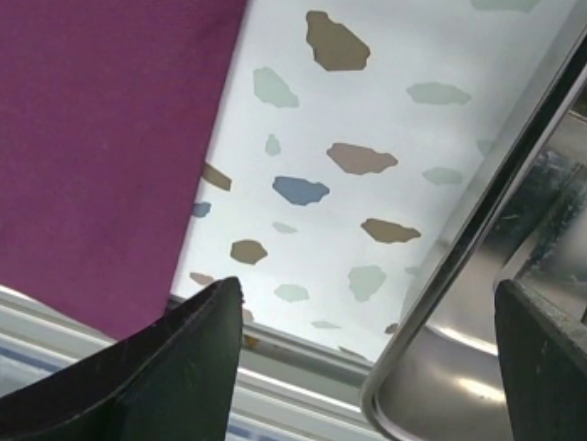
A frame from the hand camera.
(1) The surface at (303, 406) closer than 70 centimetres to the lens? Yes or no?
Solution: yes
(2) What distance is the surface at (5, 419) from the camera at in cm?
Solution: 7.5 centimetres
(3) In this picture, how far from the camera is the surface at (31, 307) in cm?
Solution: 32.9 centimetres
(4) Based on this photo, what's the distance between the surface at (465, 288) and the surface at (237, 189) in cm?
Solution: 8.4 centimetres
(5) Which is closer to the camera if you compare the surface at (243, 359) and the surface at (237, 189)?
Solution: the surface at (237, 189)
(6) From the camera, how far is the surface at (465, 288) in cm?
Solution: 22.3 centimetres
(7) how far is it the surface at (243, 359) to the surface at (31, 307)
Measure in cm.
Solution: 10.5 centimetres
